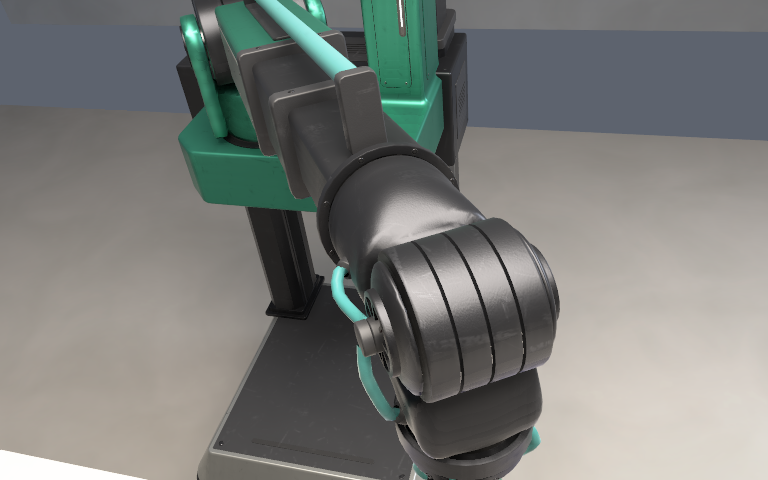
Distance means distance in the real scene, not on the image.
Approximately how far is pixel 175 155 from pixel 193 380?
116.3 cm

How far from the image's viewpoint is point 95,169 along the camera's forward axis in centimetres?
260.9

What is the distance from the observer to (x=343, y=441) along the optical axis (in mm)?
1278

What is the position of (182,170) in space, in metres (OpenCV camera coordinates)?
(-0.759, -0.262, 2.542)

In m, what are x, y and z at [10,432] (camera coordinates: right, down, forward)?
(-0.931, 0.480, 1.683)

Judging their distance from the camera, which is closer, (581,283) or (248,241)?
(581,283)

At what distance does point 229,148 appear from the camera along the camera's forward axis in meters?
0.928

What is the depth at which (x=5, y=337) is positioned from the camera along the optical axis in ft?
6.379

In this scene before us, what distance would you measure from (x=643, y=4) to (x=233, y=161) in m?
2.654

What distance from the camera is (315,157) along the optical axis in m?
0.398

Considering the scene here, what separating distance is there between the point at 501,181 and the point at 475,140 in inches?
10.98

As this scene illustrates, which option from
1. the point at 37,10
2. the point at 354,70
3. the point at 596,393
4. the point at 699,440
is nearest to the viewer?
the point at 354,70

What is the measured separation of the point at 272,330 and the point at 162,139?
4.955 ft

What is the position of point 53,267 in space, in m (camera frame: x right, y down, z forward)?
(-1.062, 0.088, 2.170)

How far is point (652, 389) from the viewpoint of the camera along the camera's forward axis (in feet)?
5.236

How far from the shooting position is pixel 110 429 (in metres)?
1.660

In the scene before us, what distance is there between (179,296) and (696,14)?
2.491 m

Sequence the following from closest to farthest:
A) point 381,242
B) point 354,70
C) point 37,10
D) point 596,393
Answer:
point 381,242
point 354,70
point 596,393
point 37,10

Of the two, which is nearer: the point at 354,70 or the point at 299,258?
the point at 354,70

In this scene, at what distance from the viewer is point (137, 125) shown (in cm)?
284.9

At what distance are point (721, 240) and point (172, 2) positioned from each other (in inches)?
116.01

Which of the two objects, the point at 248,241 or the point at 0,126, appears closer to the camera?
the point at 248,241

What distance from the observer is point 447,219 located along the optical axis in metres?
0.316
